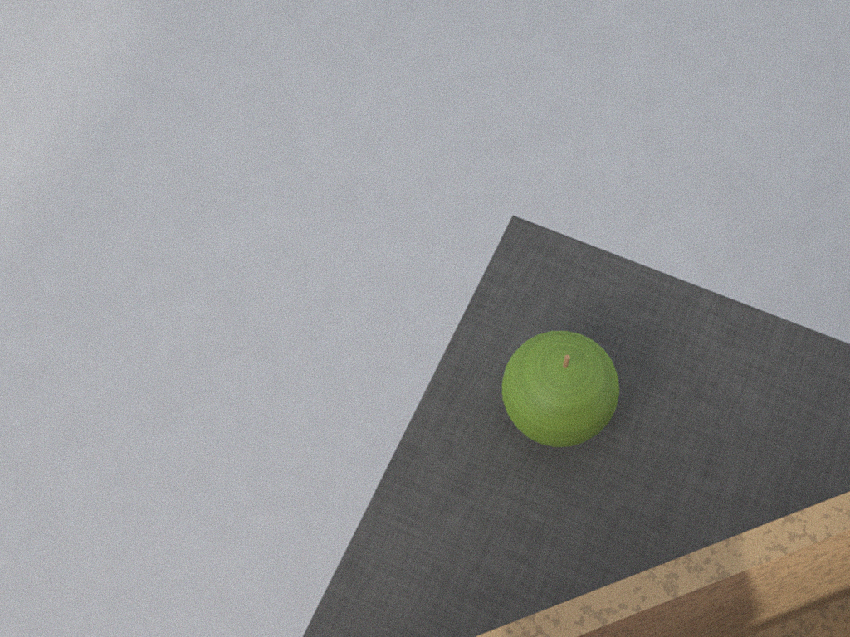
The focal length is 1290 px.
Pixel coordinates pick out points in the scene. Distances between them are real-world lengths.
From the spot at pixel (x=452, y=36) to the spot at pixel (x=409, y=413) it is 54 cm.
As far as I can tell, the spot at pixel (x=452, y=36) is 169 cm from the camera.
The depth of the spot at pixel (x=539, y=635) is 46 cm.
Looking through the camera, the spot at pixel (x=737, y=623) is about 58 cm away.
